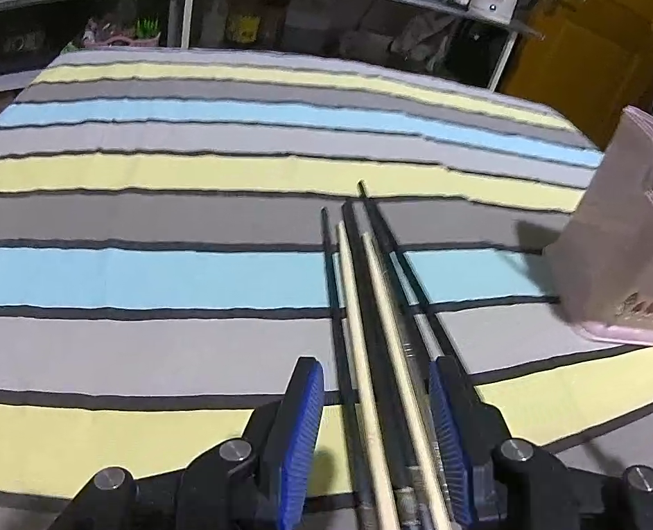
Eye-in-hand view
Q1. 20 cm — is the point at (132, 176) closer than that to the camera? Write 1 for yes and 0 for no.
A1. 0

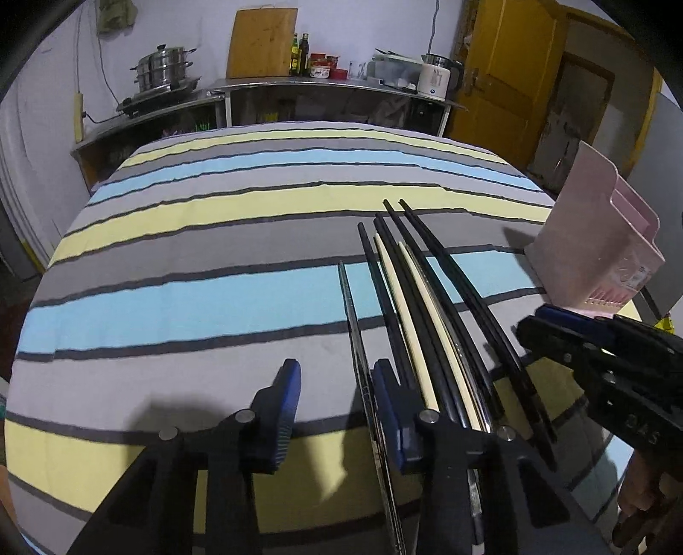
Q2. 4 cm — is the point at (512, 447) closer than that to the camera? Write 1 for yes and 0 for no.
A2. 0

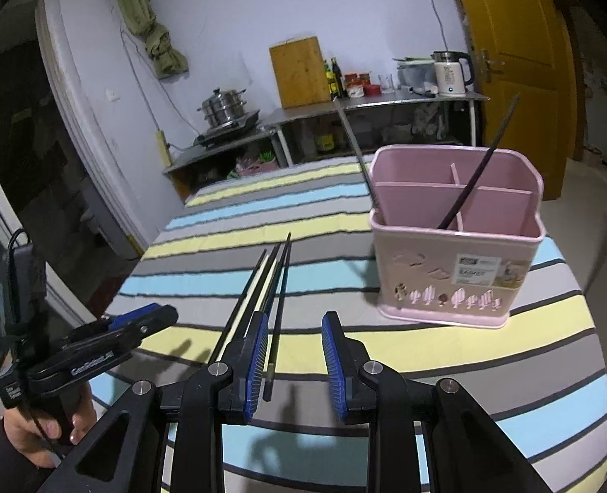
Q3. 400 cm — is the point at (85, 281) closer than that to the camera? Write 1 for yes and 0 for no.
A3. 1

